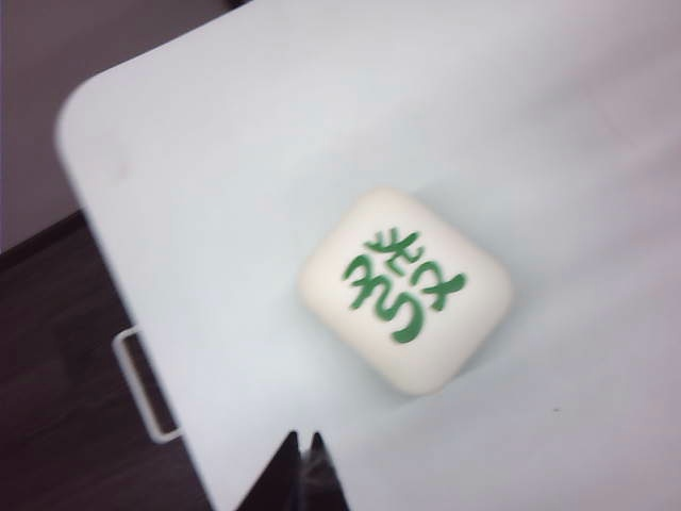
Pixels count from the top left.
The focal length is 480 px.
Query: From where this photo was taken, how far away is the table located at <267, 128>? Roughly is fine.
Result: I'd estimate 345 millimeters.
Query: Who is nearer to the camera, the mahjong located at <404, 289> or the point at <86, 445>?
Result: That would be the mahjong located at <404, 289>.
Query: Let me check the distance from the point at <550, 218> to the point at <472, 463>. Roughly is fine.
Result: Looks like 152 millimeters.
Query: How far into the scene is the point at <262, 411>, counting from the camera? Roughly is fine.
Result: Somewhere near 302 millimeters.
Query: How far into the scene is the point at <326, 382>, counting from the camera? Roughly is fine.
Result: The depth is 299 millimeters.
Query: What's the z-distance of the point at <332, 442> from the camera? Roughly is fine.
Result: Depth: 291 millimeters.
